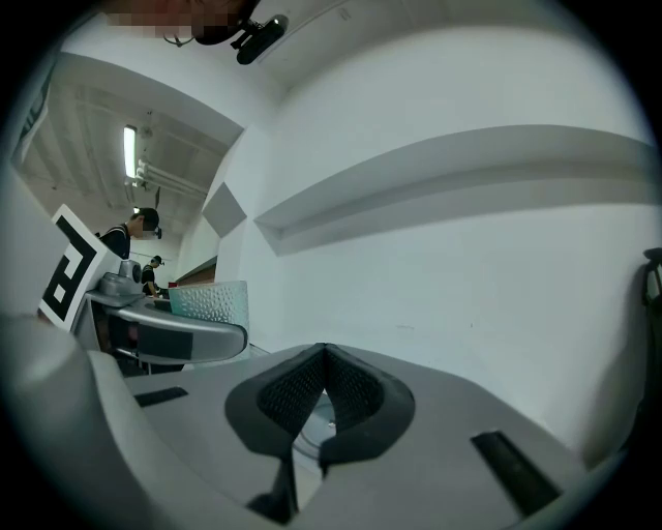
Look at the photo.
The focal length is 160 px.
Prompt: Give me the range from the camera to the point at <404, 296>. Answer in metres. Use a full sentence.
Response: The point at <404, 296> lies at roughly 0.400 metres from the camera.

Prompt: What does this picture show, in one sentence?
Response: A fisheye view over a grey gripper with black textured fingers, facing a white wall with a recessed ledge, with a black-and-white marker and people in the background at the left.

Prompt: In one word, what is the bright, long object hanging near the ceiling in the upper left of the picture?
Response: Light

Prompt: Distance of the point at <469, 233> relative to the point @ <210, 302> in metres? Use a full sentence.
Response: A straight line from the point @ <210, 302> to the point at <469, 233> would be 0.518 metres long.

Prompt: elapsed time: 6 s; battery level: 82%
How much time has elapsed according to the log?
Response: The elapsed time is 6 s.

